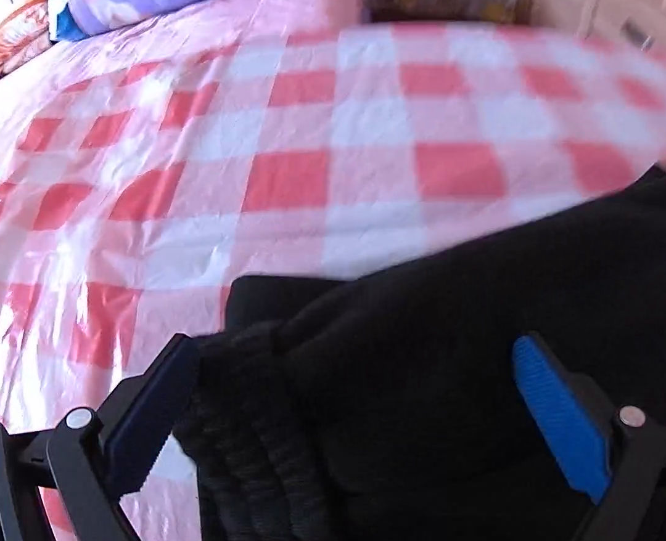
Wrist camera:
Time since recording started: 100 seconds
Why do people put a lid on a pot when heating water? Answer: A lid keeps heat in, so the water boils faster.
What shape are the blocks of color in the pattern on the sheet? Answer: They are roughly square.
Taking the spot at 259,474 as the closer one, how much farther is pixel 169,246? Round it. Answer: Looks like 12 cm.
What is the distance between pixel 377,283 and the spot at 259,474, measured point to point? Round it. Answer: ~8 cm
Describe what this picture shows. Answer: A gripper is positioned over dark fabric that lies on a shiny checked covering, with some colorful fabric in the background.
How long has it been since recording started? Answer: It has been 100 seconds since recording started.
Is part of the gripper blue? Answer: Yes, it is.
